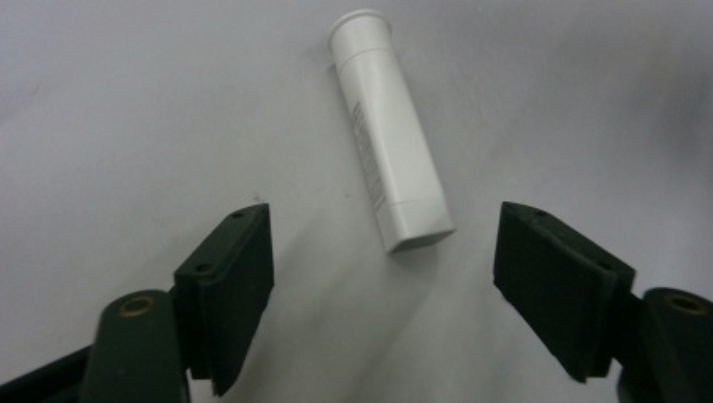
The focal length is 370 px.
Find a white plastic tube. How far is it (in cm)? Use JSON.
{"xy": [397, 162], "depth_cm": 11.9}
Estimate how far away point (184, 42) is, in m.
0.152
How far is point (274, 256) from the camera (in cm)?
12.2
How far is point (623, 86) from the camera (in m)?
0.187
